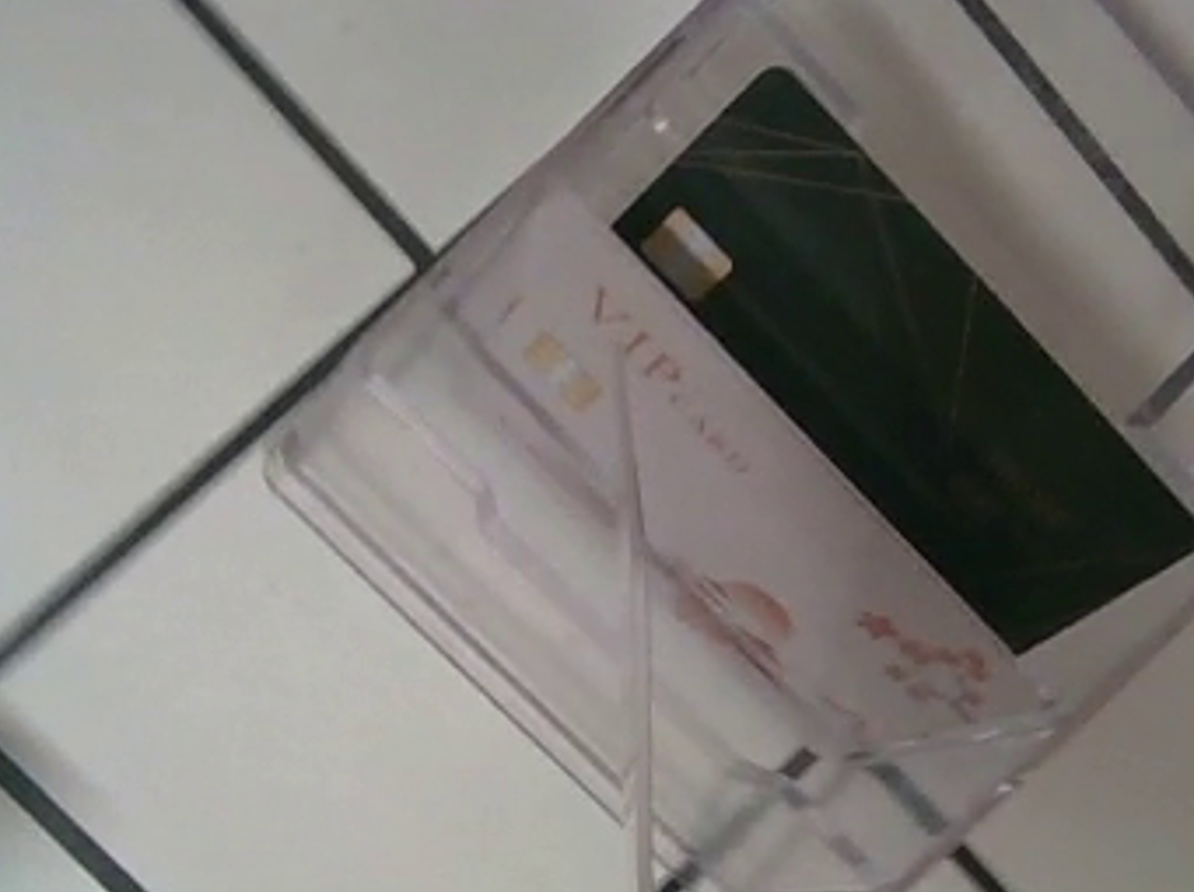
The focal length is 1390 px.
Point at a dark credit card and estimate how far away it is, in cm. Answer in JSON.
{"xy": [824, 281], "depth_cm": 18.3}
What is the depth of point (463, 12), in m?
0.22
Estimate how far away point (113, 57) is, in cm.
20.9
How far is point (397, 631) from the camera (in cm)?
21.8
